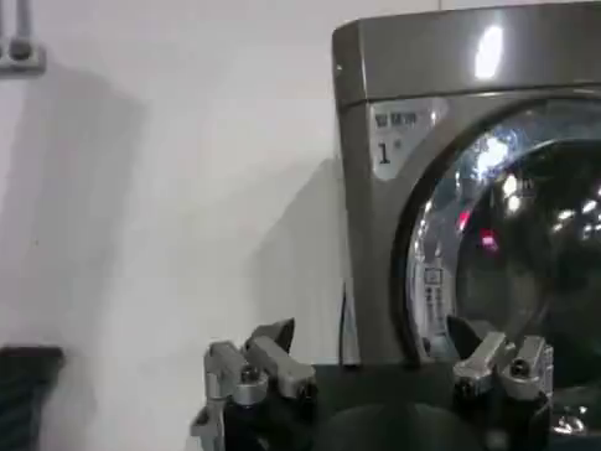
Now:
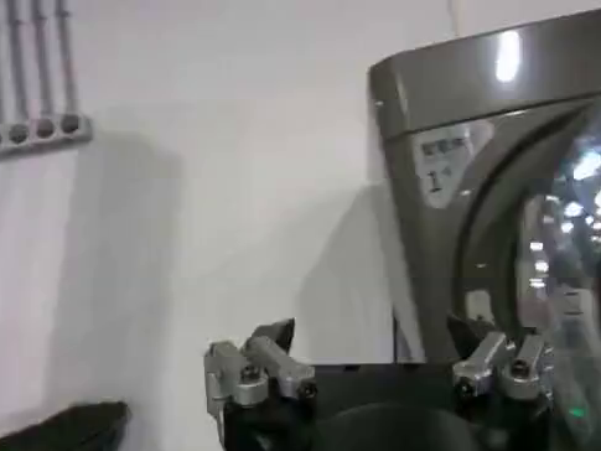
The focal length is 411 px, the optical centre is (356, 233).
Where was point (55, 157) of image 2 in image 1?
[0, 85]
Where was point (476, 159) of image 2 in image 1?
[428, 136]
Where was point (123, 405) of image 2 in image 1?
[59, 351]
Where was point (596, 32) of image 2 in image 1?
[562, 25]
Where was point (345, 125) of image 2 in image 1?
[317, 91]
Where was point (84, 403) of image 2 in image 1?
[18, 345]
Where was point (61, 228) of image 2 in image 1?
[3, 162]
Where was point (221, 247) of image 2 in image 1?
[176, 201]
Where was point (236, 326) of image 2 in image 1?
[184, 283]
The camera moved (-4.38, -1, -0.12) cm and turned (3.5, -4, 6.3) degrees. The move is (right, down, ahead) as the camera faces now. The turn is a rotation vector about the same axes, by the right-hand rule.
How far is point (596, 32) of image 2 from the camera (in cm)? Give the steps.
Match in image 1: (562, 25)
Lens distortion: small
Without the rotation = (562, 25) rotated by (-3.5, 4, -6.3) degrees = (569, 26)
Shift in x = 569 - 596 = -27 px
Pixels from centre = 569 - 356 = 213 px
Depth = (focal length * move right - pixels from centre * move ahead) / shift = (411 * (-4.38) - 213 * (-0.12)) / (-27) = (-1800.18 - (-25.56)) / (-27) = -1774.62 / (-27) = 65.7 cm
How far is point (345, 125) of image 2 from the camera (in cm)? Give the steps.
Match in image 1: (317, 91)
Lens distortion: small
Without the rotation = (317, 91) rotated by (-3.5, 4, -6.3) degrees = (333, 123)
Shift in x = 333 - 345 = -12 px
Pixels from centre = 333 - 356 = -23 px
Depth = (focal length * move right - pixels from centre * move ahead) / shift = (411 * (-4.38) - (-23) * (-0.12)) / (-12) = (-1800.18 - 2.76) / (-12) = -1802.94 / (-12) = 150.2 cm
